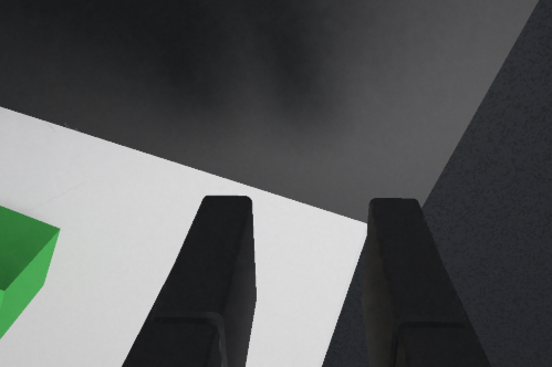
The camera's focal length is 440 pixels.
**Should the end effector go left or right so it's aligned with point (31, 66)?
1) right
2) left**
2)

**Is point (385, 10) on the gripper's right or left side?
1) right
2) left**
1)

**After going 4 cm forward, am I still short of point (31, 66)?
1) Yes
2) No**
1)

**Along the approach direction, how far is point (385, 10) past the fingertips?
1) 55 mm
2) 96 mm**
1)

